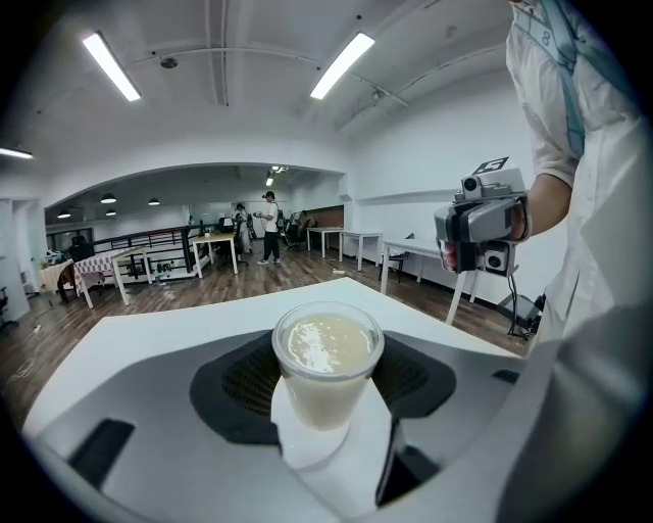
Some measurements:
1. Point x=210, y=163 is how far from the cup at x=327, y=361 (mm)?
Somewhere around 3346 millimetres.
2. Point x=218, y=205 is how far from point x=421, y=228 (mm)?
Somewhere around 6468 millimetres.
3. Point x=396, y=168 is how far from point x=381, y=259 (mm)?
Somewhere around 1760 millimetres.
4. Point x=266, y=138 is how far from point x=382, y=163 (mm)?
Somewhere around 2182 millimetres.
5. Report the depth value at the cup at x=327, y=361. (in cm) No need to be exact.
I'd say 7 centimetres.
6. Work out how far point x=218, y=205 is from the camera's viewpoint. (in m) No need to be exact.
Somewhere near 5.01 metres.
